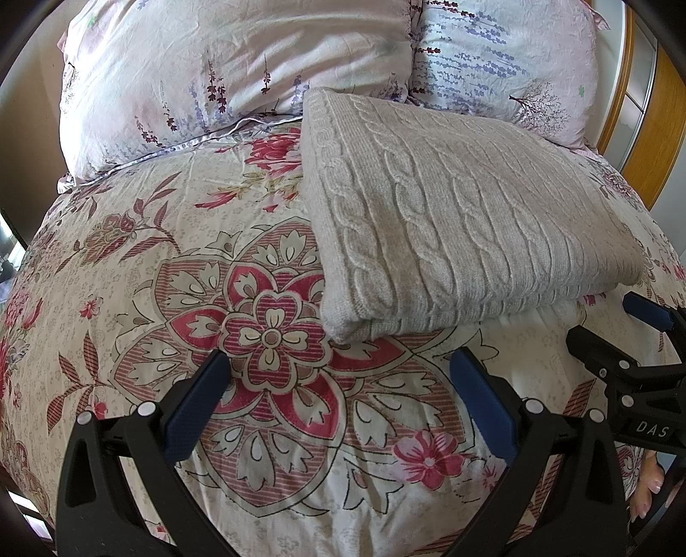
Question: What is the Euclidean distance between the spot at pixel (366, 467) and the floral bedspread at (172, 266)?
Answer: 15.9 cm

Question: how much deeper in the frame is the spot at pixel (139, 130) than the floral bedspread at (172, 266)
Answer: 5.6 cm

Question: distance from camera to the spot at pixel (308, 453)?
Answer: 8.8 cm

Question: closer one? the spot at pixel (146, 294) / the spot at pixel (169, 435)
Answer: the spot at pixel (169, 435)

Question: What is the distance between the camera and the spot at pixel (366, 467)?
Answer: 8.3 cm

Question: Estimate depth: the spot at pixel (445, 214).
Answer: 10.8 cm

